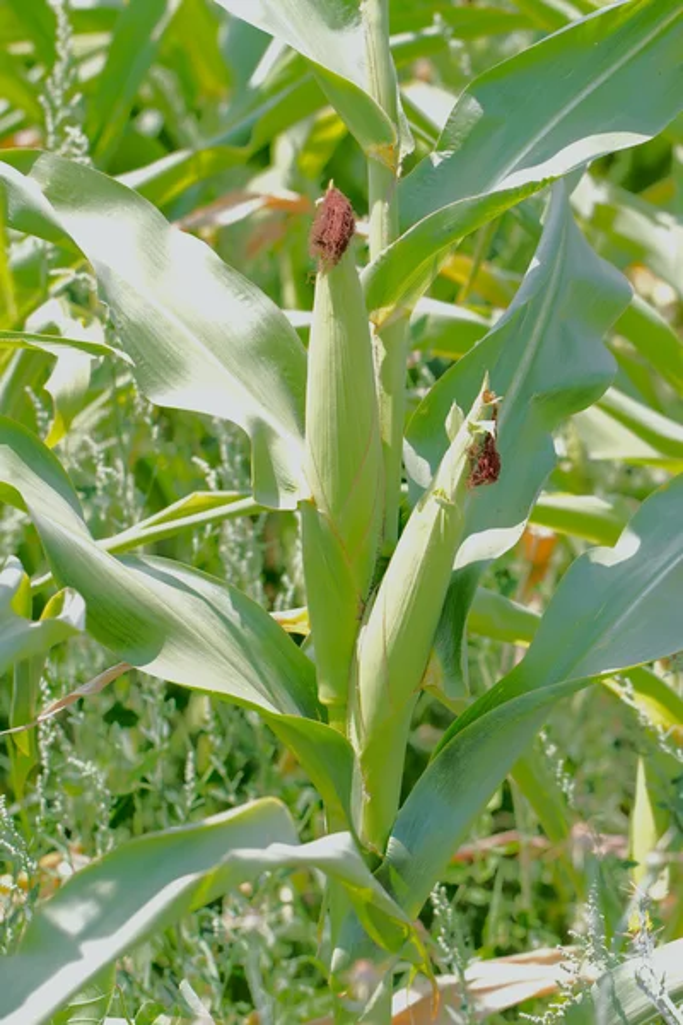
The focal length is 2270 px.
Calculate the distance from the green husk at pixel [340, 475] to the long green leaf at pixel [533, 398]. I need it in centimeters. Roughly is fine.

16 centimeters.

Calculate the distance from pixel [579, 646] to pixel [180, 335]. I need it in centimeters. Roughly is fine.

29 centimeters.

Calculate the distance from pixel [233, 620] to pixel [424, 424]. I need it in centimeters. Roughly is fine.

18 centimeters.

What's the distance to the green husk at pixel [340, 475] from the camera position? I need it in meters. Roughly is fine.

1.22 meters.

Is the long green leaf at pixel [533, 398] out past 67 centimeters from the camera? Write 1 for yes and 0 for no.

1

